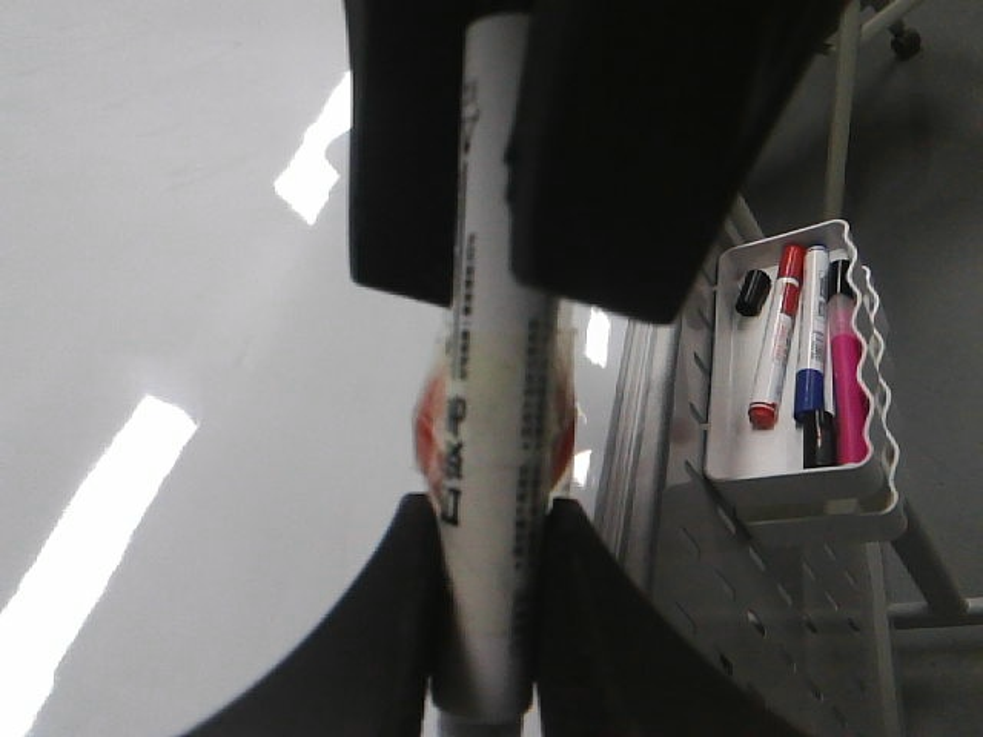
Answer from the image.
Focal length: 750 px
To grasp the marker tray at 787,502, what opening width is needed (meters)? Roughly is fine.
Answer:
0.10
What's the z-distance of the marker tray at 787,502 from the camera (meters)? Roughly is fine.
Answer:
0.43
